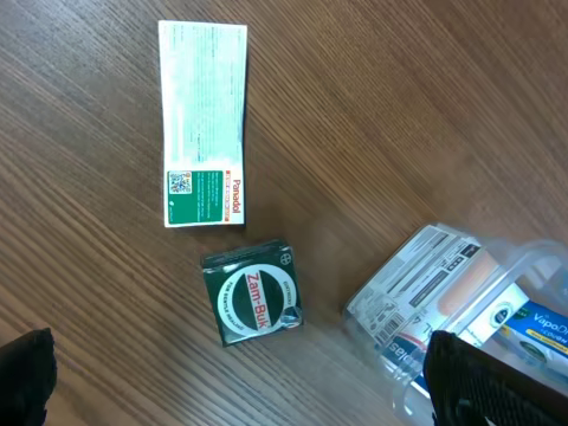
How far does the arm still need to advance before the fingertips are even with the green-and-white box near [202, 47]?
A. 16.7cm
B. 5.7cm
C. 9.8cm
A
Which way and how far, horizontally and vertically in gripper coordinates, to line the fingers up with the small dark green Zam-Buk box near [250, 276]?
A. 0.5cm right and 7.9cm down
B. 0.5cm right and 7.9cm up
A
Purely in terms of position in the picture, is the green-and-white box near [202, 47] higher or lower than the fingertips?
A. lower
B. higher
B
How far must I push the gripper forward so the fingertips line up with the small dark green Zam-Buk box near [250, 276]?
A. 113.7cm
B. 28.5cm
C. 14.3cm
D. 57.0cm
C
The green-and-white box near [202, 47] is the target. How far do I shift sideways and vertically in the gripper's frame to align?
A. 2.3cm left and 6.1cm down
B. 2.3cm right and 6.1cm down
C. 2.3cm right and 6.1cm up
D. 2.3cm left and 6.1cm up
D
